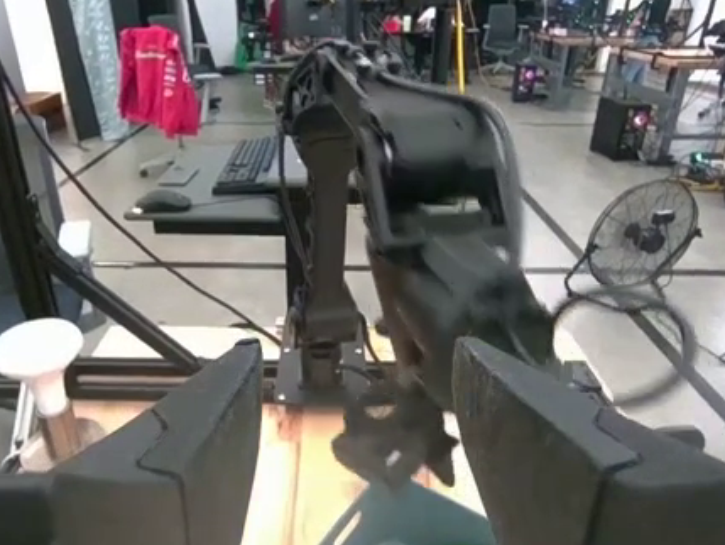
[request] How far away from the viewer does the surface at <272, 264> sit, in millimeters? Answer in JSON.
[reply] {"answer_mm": 3084}
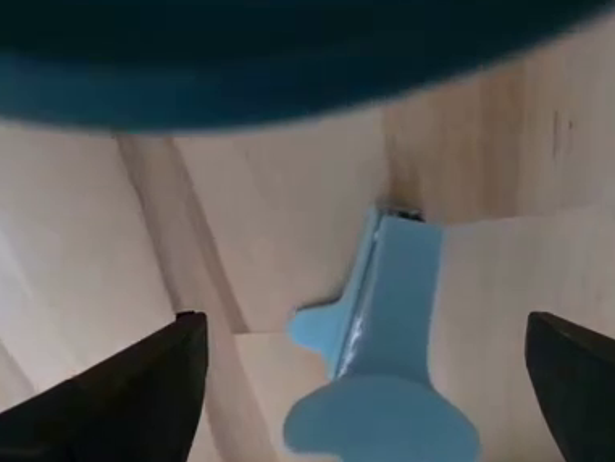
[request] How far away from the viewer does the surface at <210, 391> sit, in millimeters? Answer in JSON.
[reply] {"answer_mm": 161}
